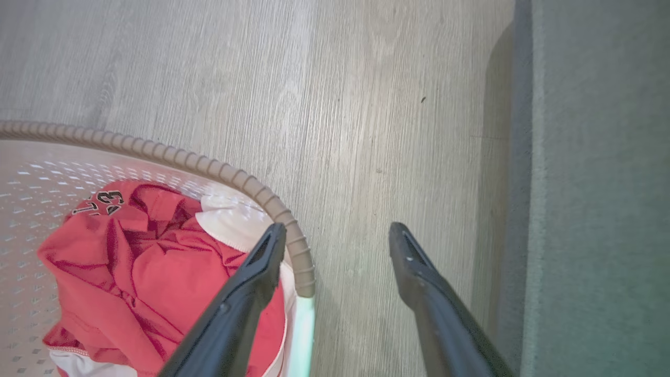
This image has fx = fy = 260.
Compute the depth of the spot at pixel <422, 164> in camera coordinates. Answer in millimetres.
It's about 283 millimetres away.

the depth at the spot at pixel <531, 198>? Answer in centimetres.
Somewhere near 15.2 centimetres.

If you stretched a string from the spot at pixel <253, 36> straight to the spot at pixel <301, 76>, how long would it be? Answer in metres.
Best guess: 0.085 metres.

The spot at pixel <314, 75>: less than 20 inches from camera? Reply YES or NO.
YES

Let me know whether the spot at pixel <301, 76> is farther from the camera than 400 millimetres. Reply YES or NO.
NO

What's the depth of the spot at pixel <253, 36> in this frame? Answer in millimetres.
320 millimetres.

